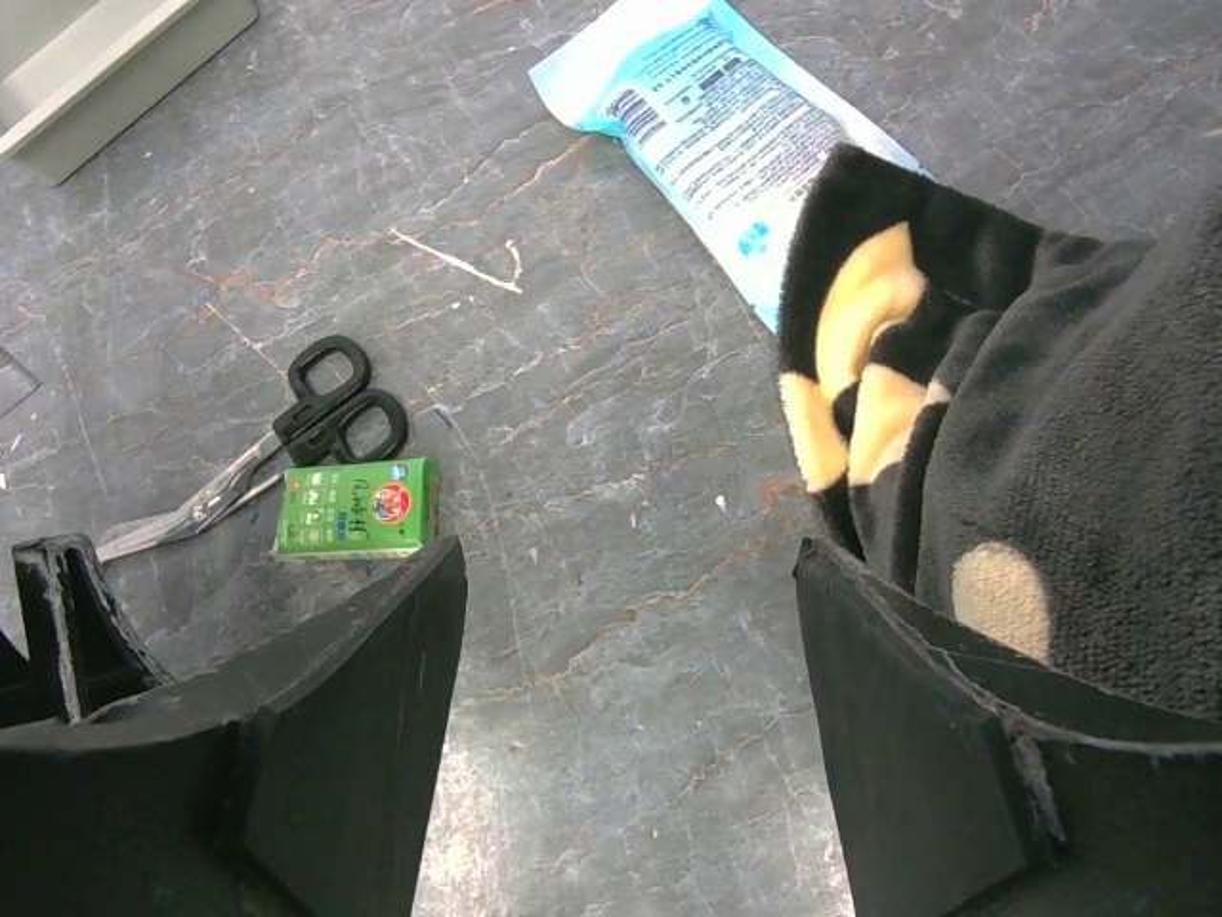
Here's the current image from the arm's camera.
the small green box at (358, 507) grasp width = 34 millimetres
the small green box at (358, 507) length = 58 millimetres
